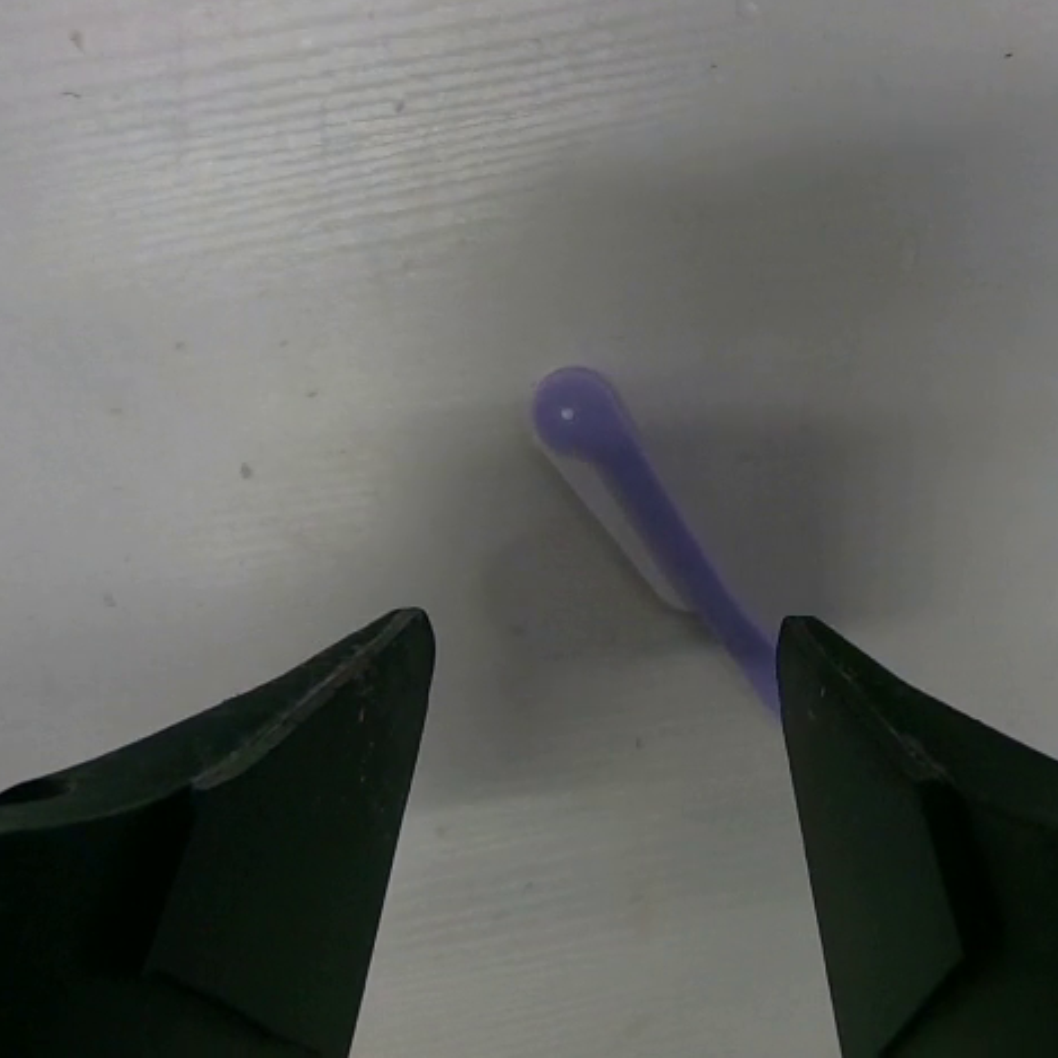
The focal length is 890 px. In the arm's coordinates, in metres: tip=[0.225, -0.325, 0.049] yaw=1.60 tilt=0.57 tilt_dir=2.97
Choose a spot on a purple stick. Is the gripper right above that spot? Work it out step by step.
Purple stick: pixel (657, 542)
Where the gripper would land: (591, 573)
Offset right in the picture ≈ 0.013 m
Offset up in the picture ≈ 0.007 m
Picture right, in the arm's axes = (cos(yaw), sin(yaw)) = (cos(1.60), sin(1.60)) = (-0.029, 1.000)
Picture up, in the arm's axes = (-sin(yaw), cos(yaw)) = (-1.000, -0.029)
Move = offset right × picture right + offset up × picture up = 0.013 × (-0.029, 1.000) + 0.007 × (-1.000, -0.029) = (-0.007, 0.013) m
Target = tip + move = (0.225, -0.325) + (-0.007, 0.013) = (0.218, -0.312) m
Length of the move = √((-0.007)² + 0.013²) = 0.015 m
Lined up (within 0.02 m)? 0.015 < 0.02, so yes
